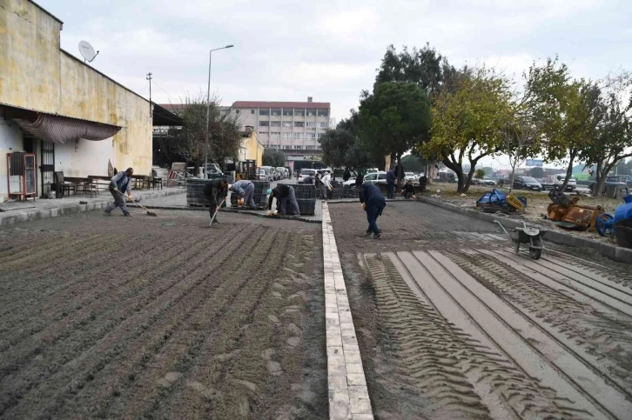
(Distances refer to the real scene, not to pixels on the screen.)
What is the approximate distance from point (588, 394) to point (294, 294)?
132 inches

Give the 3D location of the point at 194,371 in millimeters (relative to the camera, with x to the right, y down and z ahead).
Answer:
(-873, 1164, 3584)

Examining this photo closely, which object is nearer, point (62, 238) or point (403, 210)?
point (62, 238)

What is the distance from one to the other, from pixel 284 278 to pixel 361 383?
3364 millimetres

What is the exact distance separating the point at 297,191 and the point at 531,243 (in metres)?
8.34

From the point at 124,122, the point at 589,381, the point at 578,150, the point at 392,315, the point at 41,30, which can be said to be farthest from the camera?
the point at 578,150

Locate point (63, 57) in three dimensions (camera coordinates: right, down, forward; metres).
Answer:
(-9.27, -5.59, 18.28)

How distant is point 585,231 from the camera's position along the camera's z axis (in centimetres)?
1209

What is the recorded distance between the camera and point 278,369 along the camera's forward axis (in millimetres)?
3781

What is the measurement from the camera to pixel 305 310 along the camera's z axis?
538 cm

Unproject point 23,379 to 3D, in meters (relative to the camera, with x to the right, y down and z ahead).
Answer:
(-1.94, 1.13, 3.31)

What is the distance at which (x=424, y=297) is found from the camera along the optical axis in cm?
607

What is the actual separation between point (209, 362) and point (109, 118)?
71.3 ft

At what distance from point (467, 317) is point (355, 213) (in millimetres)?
12775

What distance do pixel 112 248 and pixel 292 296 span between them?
3.87 meters

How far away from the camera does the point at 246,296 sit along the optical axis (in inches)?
223

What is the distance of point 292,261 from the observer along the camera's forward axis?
802 centimetres

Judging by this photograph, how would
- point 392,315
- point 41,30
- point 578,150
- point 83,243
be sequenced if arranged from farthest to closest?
point 578,150
point 41,30
point 83,243
point 392,315

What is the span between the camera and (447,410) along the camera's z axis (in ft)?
10.6

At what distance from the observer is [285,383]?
3.54 meters

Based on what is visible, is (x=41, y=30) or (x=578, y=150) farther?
(x=578, y=150)

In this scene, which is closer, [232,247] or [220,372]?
[220,372]

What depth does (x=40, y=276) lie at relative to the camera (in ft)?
20.1
